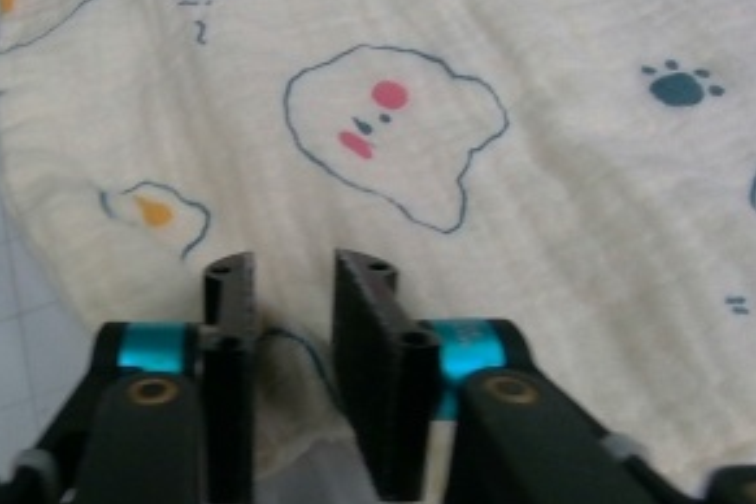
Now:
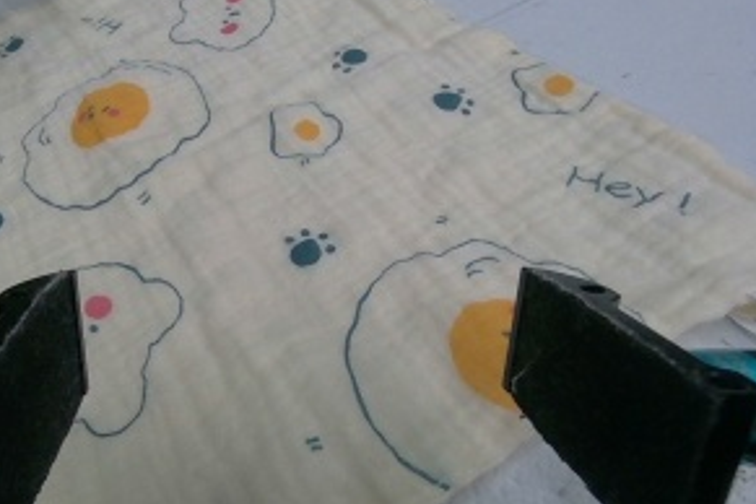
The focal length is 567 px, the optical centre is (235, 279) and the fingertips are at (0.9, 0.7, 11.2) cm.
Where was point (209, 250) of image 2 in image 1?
[548, 52]
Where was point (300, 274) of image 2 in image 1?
[669, 114]
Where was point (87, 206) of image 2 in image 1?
out of view
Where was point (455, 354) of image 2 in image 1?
out of view
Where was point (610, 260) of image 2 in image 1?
out of view
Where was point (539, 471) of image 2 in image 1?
out of view
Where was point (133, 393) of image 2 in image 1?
[447, 203]
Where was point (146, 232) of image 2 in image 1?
[449, 15]
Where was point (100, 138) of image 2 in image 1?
out of view
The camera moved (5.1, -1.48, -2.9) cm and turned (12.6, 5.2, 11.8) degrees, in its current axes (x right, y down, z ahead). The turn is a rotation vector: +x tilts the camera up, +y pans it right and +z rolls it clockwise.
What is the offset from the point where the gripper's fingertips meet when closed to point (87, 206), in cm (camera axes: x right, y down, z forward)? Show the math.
In image 1: out of view, so can't triangulate
Estimated depth ≈ 20.1 cm
Right of the camera = (x − centre x) × depth ÷ focal length = (87 − 235) × 20.1 ÷ 567 = -5.2 cm
Down from the camera = (y − centre y) × depth ÷ focal length = (206 − 279) × 20.1 ÷ 567 = -2.6 cm
From the fingertips = (right, down, depth) − fingertips = (-5.2, -2.6, 20.1) − (0.9, 0.7, 11.2) = (-6.1, -3.3, 8.9) cm
Between the fingers? no
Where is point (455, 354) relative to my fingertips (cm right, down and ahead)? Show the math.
In image 1: out of view, so can't triangulate
Estimated depth ≈ 14.8 cm
Right of the camera = (x − centre x) × depth ÷ focal length = (455 − 235) × 14.8 ÷ 567 = 5.7 cm
Down from the camera = (y − centre y) × depth ÷ focal length = (354 − 279) × 14.8 ÷ 567 = 2.0 cm
From the fingertips = (right, down, depth) − fingertips = (5.7, 2.0, 14.8) − (0.9, 0.7, 11.2) = (4.8, 1.3, 3.6) cm
Between the fingers? no
